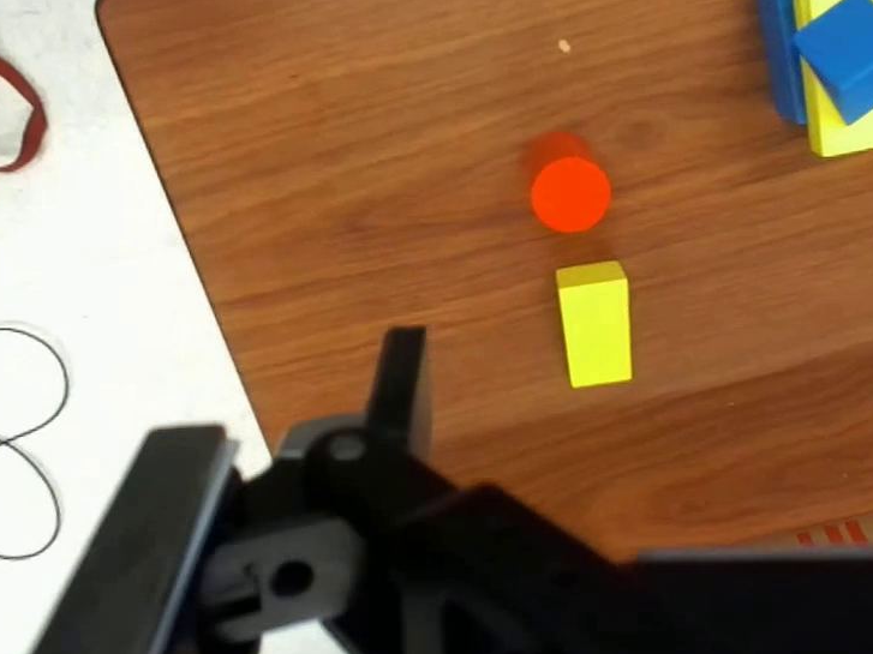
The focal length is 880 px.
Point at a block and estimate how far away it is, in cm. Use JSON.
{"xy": [595, 285], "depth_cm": 38.5}
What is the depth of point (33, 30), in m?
1.06
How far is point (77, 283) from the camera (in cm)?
115.9
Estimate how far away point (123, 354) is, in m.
1.19
